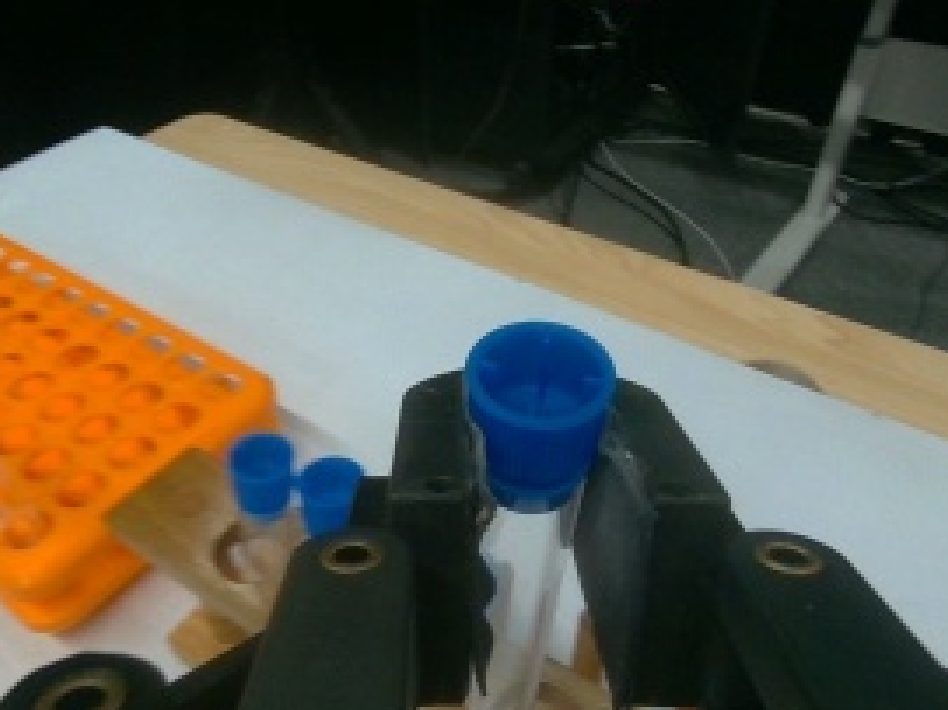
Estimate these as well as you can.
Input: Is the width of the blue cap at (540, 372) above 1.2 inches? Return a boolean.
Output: false
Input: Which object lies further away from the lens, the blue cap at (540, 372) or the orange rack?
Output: the orange rack
